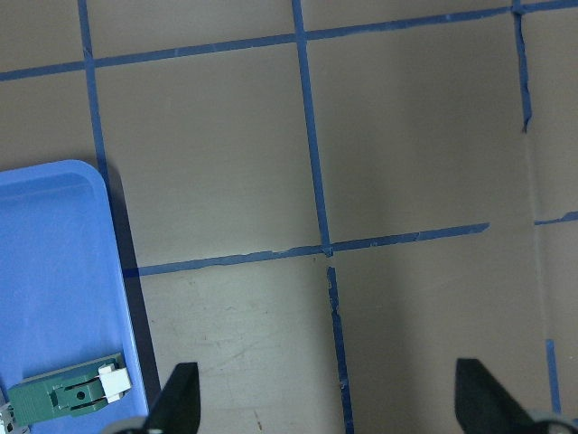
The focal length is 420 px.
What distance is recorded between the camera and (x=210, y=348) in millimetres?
480

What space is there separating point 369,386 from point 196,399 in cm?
38.4

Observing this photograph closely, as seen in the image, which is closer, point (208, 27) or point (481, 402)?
point (481, 402)

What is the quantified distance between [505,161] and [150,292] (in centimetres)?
42.8

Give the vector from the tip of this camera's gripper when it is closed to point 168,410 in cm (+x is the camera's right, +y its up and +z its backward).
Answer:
(-4.6, 0.5, 4.6)

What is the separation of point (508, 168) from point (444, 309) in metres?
0.17

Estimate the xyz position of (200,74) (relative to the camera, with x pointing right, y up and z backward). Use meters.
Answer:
(-0.101, 0.161, -0.468)

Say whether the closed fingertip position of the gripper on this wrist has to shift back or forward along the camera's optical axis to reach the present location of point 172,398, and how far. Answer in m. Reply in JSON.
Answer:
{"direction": "back", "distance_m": 0.040}

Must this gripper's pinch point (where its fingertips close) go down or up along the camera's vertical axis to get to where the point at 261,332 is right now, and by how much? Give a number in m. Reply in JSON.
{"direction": "down", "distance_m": 0.072}

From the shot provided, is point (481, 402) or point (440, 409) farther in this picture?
point (440, 409)

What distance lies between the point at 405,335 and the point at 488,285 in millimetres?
111

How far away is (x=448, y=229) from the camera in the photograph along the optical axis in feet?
1.56

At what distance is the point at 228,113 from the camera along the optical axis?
470mm

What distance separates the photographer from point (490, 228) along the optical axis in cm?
47.5

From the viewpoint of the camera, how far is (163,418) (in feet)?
0.37

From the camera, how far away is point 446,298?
0.48 m

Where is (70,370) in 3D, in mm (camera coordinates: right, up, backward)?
(-243, -167, -460)

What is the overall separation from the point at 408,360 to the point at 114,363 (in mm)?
327

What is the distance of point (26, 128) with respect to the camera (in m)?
0.47

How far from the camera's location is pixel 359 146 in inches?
18.54

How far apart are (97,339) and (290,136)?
1.040 ft

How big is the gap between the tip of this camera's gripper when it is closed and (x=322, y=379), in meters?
0.35

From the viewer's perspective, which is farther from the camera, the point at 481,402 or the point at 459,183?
the point at 459,183

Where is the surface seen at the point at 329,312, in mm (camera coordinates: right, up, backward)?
(43, -107, -478)

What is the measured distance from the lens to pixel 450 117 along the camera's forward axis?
470mm
